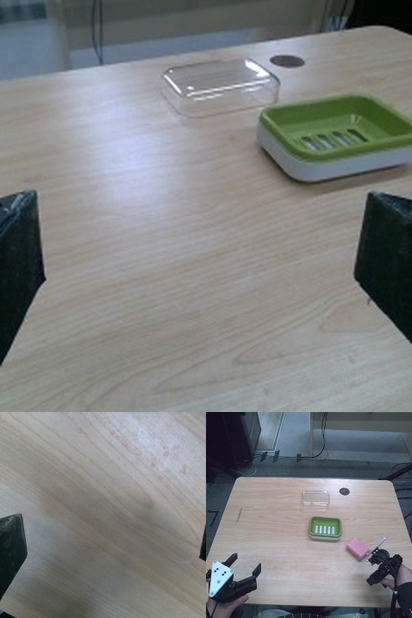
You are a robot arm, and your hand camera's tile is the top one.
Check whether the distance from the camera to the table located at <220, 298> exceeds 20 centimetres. Yes.
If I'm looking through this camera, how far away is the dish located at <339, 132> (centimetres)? 42.1
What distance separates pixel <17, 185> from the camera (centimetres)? 35.1
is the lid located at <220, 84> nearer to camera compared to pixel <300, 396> No.
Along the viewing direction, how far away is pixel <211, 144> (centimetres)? 41.4
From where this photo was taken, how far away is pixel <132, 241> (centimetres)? 30.5
